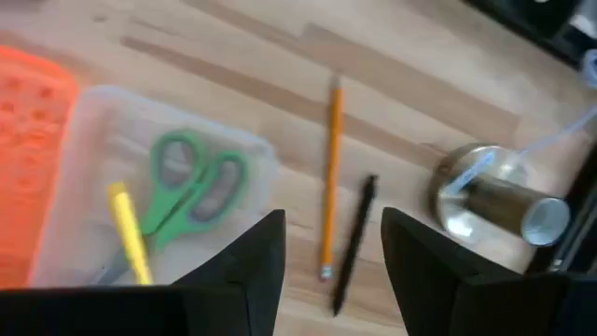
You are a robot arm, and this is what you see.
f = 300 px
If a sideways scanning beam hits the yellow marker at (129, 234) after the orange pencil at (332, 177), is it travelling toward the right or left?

left

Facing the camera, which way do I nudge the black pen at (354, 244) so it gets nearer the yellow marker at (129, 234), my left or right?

right

